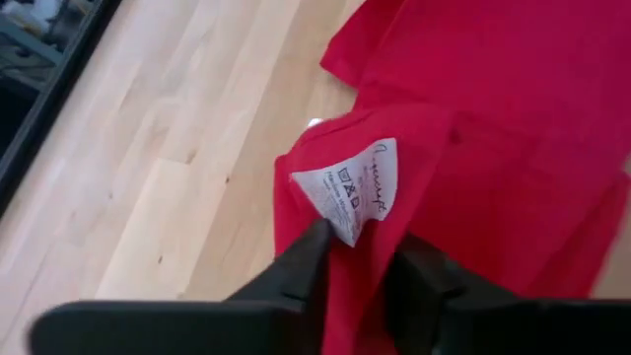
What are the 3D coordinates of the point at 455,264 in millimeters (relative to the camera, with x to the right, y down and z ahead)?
(30, 19, 70)

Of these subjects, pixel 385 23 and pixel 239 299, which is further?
pixel 385 23

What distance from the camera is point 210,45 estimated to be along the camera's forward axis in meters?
0.34

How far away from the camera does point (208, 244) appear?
0.26 m

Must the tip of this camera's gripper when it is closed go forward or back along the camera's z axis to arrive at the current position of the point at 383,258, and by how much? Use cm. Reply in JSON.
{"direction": "back", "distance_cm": 2.1}

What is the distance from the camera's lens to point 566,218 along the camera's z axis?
0.16 metres

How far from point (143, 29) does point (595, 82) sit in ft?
1.48

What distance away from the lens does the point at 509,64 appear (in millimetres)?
193

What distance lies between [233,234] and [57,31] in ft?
8.96

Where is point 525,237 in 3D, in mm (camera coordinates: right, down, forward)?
(106, 29, 162)

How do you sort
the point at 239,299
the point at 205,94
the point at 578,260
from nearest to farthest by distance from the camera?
the point at 239,299 → the point at 578,260 → the point at 205,94

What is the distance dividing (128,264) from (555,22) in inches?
14.33

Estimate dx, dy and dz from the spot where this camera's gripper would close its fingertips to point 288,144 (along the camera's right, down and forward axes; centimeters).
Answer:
(-3.4, -4.8, 14.9)

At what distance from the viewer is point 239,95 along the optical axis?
0.30m

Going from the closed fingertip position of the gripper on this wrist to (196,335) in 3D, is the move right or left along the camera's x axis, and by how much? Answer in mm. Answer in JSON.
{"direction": "left", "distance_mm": 24}

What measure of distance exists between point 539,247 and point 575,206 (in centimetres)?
2.8

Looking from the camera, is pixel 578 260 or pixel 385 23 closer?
pixel 578 260

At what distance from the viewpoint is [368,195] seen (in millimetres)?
97

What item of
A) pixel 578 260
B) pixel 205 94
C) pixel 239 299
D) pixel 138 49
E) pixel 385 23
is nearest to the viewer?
pixel 239 299

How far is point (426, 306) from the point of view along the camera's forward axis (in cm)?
6.3

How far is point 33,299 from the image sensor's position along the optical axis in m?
0.31

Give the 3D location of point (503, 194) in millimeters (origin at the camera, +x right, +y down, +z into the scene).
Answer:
(102, 8, 174)

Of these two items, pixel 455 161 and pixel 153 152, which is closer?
pixel 455 161

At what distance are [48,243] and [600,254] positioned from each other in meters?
0.45

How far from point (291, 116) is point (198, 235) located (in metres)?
0.12

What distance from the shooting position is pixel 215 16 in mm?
349

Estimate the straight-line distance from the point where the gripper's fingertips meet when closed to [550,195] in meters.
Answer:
0.12
